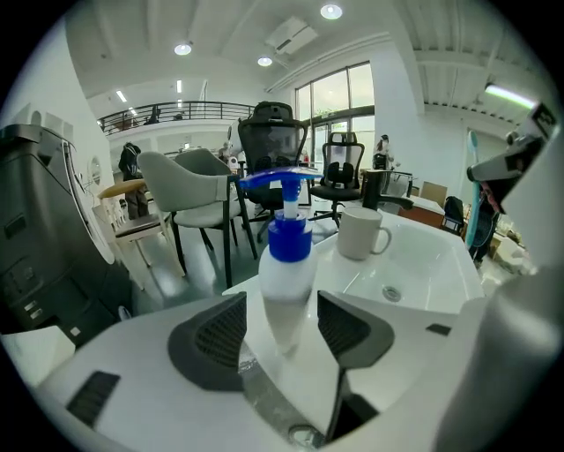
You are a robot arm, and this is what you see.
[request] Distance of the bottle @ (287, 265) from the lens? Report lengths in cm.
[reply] around 9.5 cm
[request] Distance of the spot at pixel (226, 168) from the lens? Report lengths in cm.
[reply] around 84.2 cm
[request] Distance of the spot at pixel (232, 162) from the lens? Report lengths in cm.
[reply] around 402.8 cm
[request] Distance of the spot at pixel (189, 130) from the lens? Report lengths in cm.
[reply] around 370.4 cm
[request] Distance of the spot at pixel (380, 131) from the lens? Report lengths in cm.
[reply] around 247.6 cm
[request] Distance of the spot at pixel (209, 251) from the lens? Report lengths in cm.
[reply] around 110.6 cm
